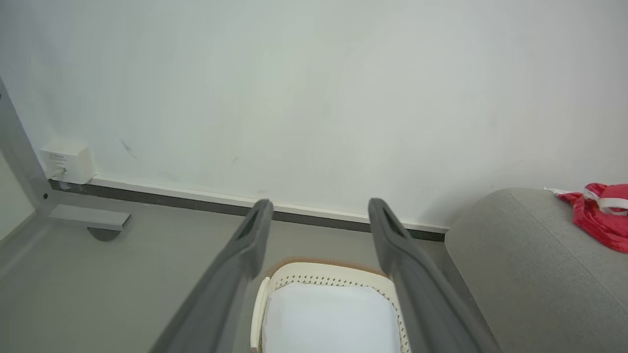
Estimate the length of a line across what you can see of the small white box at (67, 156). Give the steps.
Physical size ≈ 10.3 cm
Endpoints: (66, 182), (68, 141)
Size in pixels = √((68 − 66)² + (182 − 141)²) = 41 px
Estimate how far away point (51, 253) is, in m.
0.512
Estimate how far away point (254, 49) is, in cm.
48.0
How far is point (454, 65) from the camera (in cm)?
51.6
